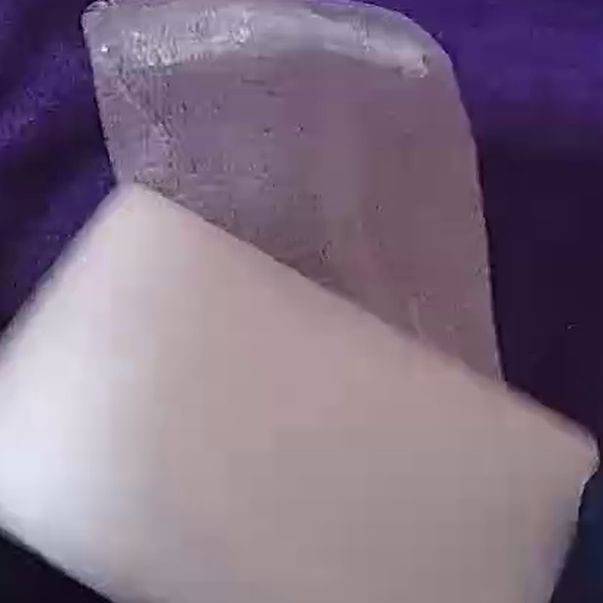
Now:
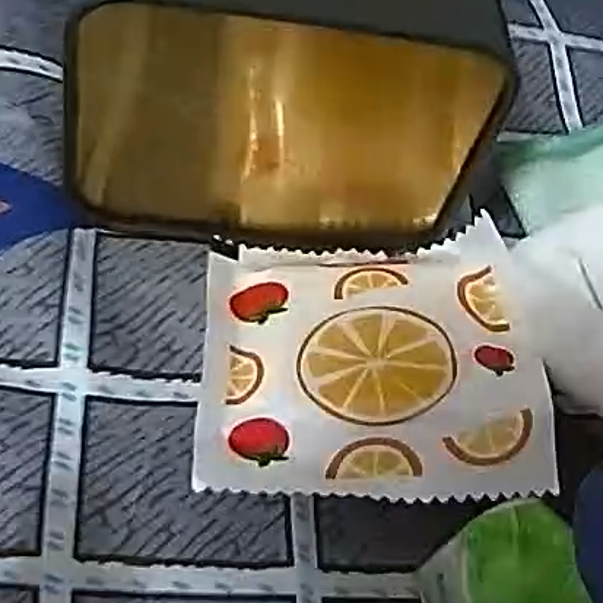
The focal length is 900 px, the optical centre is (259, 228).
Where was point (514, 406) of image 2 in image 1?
out of view
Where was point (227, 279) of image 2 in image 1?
out of view
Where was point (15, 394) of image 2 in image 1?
out of view
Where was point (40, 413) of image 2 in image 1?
out of view
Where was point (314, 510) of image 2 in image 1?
out of view
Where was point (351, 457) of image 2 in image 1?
out of view
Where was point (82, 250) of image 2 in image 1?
out of view
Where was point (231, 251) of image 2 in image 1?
out of view
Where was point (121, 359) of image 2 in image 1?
out of view
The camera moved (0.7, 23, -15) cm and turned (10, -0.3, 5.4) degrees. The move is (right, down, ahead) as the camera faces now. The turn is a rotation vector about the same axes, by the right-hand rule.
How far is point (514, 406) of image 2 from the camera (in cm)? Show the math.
Match in image 1: out of view, so can't triangulate
Estimated depth ≈ 15.6 cm
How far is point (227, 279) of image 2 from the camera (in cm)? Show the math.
Match in image 1: out of view, so can't triangulate
Estimated depth ≈ 18.4 cm
